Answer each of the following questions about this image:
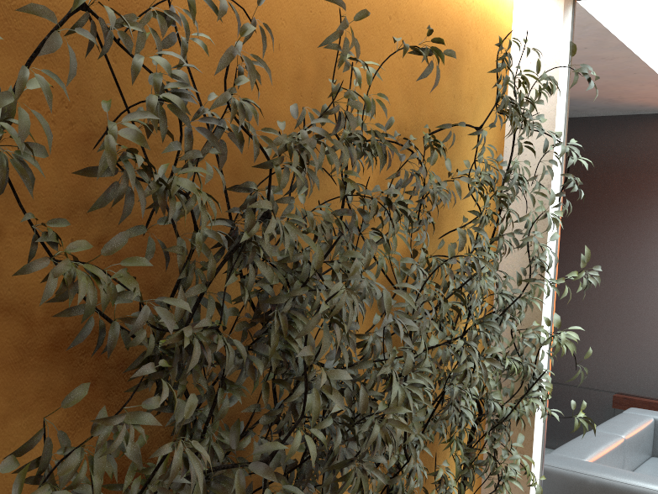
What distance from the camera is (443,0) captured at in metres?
3.06

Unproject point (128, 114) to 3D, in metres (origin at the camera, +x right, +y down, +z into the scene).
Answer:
(-0.38, -0.25, 1.44)

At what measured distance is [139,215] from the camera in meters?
1.90

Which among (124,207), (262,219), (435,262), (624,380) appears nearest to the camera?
(124,207)

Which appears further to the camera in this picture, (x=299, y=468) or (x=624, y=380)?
(x=624, y=380)

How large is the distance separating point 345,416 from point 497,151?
212cm

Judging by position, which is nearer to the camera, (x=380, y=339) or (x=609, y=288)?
(x=380, y=339)

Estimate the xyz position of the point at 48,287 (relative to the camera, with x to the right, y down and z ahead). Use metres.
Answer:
(-0.49, 0.07, 1.33)

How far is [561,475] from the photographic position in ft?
12.6

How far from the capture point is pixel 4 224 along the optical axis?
162 cm

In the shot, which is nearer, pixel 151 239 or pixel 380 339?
pixel 151 239

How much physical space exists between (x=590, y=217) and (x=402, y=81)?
4.20 meters

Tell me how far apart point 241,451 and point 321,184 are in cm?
89

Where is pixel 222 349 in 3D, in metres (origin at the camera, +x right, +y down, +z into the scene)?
(-0.31, 0.30, 2.15)

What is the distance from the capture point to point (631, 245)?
6287 mm

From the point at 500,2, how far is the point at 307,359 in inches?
95.7

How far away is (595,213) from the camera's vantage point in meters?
6.48

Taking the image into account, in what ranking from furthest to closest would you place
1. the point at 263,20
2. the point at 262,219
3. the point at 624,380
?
the point at 624,380 → the point at 263,20 → the point at 262,219

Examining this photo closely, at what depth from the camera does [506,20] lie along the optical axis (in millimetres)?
3547

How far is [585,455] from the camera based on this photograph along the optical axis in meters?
4.10

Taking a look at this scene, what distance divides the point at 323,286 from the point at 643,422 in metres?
3.87

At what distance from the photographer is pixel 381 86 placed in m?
2.73

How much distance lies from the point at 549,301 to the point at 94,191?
2402 mm
